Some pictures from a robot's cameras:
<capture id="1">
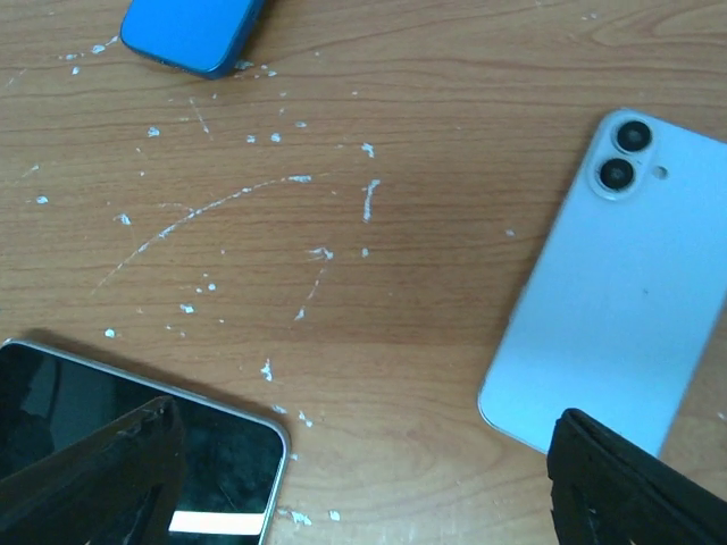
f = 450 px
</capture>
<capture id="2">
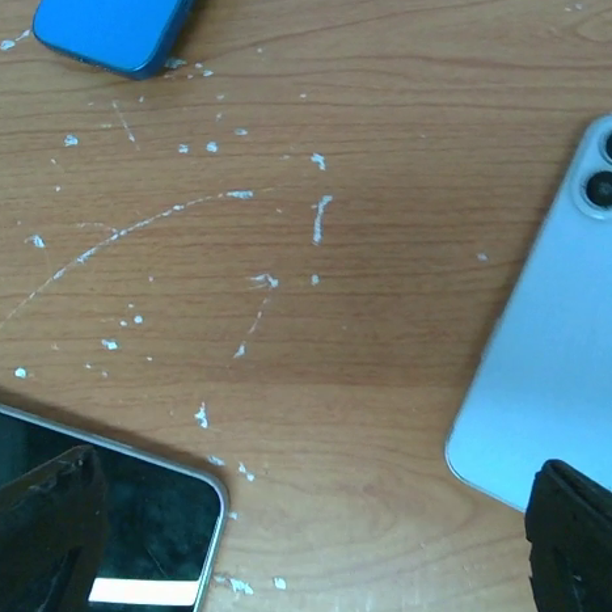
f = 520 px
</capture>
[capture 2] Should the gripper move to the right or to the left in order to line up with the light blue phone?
Right.
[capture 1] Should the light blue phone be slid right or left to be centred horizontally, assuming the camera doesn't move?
Left.
